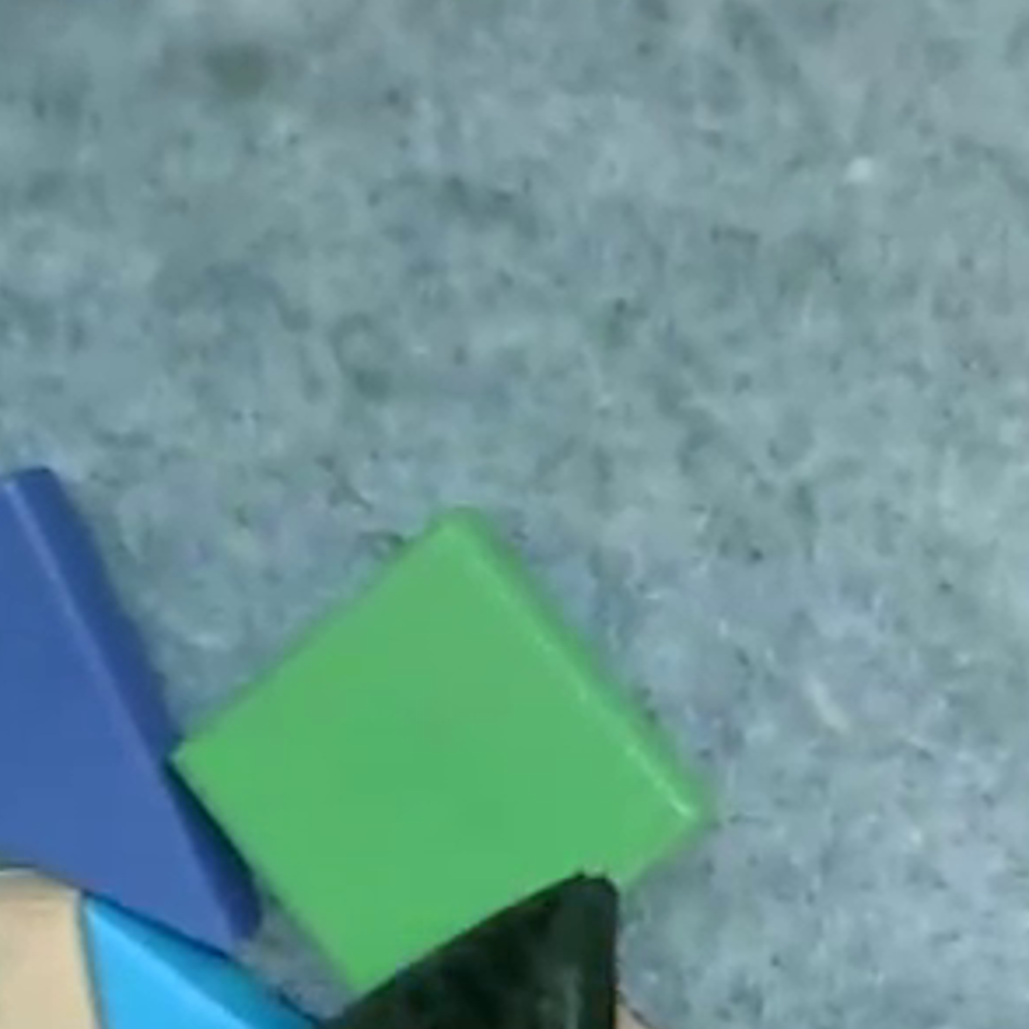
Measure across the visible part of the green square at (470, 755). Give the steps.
Actual span ≈ 3.6 cm
Opposite edges: (283, 910), (590, 656)
Span in the image = √((590 − 283)² + (910 − 656)²) = 398 px
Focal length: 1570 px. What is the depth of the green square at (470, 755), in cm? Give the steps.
Distance = focal length × actual span / span in the image = 1570 × 3.6 / 398 = 14.2 cm
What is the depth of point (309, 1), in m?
0.135
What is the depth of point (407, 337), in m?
0.141
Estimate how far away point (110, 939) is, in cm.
14.6
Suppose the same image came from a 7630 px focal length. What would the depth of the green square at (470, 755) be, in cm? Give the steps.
Distance = focal length × actual span / span in the image = 7630 × 3.6 / 398 = 69.0 cm
